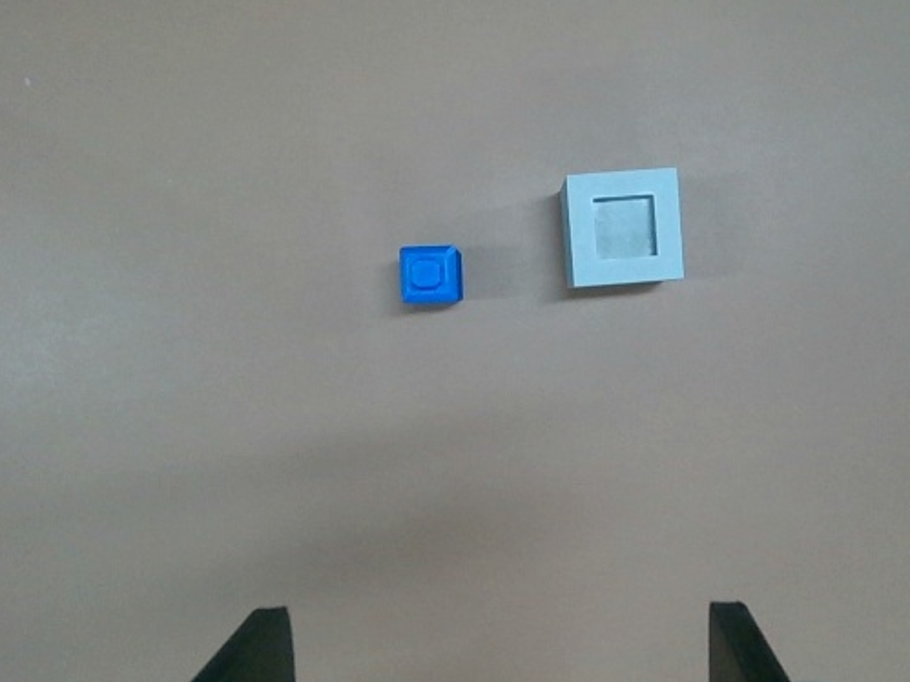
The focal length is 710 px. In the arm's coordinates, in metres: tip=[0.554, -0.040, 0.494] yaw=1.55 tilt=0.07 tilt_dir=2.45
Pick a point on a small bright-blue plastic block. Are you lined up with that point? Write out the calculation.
Small bright-blue plastic block: pixel (431, 267)
Where the gripper would land: (522, 374)
Offset right in the picture ≈ -0.072 m
Offset up in the picture ≈ 0.097 m
Picture right, in the arm's axes = (cos(yaw), sin(yaw)) = (cos(1.55), sin(1.55)) = (0.021, 1.000)
Picture up, in the arm's axes = (-sin(yaw), cos(yaw)) = (-1.000, 0.021)
Move = offset right × picture right + offset up × picture up = -0.072 × (0.021, 1.000) + 0.097 × (-1.000, 0.021) = (-0.099, -0.070) m
Target = tip + move = (0.554, -0.040) + (-0.099, -0.070) = (0.455, -0.110) m
Length of the move = √((-0.099)² + (-0.070)²) = 0.121 m
Lined up (within 0.02 m)? 0.121 ≥ 0.02, so no
